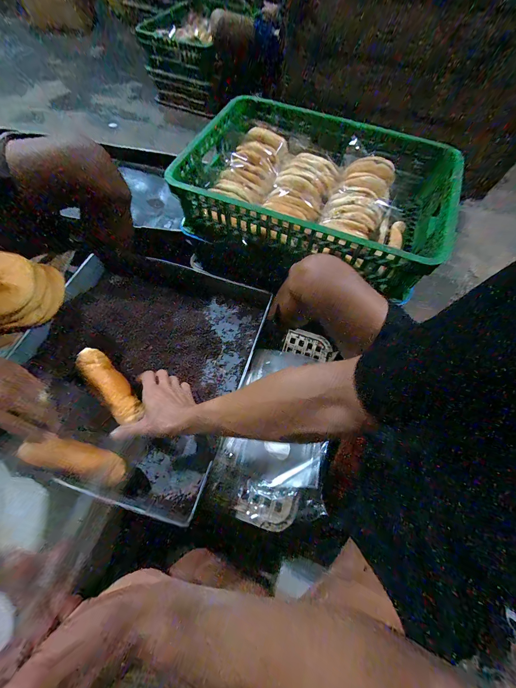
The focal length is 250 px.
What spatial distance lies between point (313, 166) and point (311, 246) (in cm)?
32.0

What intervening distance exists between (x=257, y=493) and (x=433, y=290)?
20.11 inches

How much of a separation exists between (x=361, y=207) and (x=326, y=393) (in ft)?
1.861

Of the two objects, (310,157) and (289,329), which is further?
(310,157)

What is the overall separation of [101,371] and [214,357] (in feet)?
0.724

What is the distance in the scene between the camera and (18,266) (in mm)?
494

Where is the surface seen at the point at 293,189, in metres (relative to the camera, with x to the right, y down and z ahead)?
(0.091, -0.395, 0.649)

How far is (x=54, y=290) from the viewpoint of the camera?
0.535m

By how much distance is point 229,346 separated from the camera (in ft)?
1.919

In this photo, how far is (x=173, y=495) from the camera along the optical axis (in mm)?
444

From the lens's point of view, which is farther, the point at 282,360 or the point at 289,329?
the point at 289,329

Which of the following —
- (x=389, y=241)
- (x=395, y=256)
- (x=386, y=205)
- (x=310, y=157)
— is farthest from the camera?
(x=310, y=157)

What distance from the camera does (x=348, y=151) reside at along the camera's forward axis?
0.659 metres

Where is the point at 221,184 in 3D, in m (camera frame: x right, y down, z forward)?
(-0.092, -0.406, 0.646)

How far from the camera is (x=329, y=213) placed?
620 mm

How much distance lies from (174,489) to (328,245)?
1.814 ft

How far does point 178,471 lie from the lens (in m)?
0.474

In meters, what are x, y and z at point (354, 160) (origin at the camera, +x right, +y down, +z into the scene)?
(0.255, -0.483, 0.670)

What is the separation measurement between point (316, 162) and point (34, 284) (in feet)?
2.438

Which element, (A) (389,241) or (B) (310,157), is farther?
(B) (310,157)

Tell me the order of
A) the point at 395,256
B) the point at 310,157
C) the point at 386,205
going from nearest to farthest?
1. the point at 395,256
2. the point at 386,205
3. the point at 310,157

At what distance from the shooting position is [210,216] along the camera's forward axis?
0.597 m

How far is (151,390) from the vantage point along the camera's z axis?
1.361 ft
